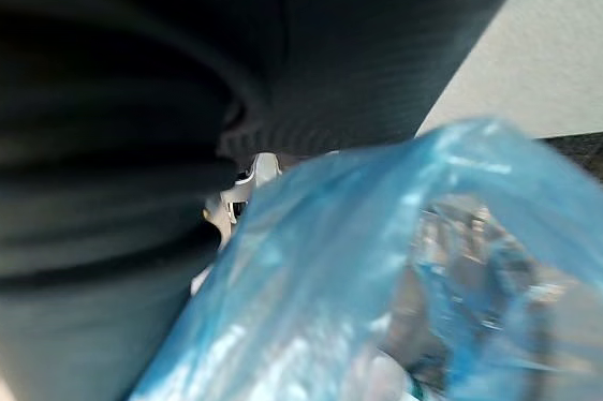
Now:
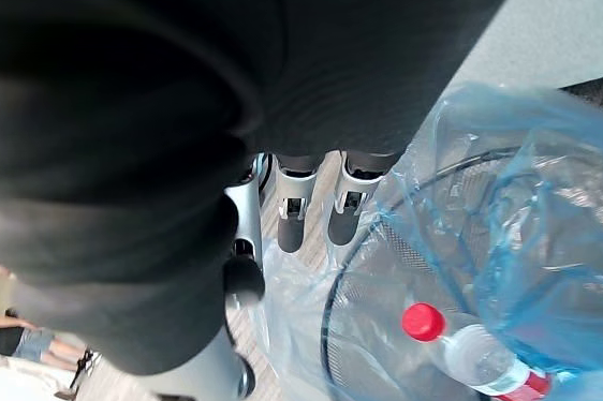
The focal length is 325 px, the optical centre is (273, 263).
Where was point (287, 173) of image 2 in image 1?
on the gripper
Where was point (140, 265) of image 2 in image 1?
on the gripper
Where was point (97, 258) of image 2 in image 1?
on the gripper
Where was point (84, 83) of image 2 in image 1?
on the gripper
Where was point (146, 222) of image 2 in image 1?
on the gripper
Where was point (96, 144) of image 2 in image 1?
on the gripper
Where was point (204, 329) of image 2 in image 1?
on the gripper
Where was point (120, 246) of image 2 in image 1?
on the gripper
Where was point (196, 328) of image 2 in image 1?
on the gripper
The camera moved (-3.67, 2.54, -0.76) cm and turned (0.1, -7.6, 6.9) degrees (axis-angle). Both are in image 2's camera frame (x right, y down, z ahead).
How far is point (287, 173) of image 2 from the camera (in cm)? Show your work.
Match in image 1: it moves with the camera, so can't triangulate
Estimated depth: about 12.9 cm
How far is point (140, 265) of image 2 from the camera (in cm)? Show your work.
Match in image 1: it moves with the camera, so can't triangulate
Estimated depth: about 6.1 cm
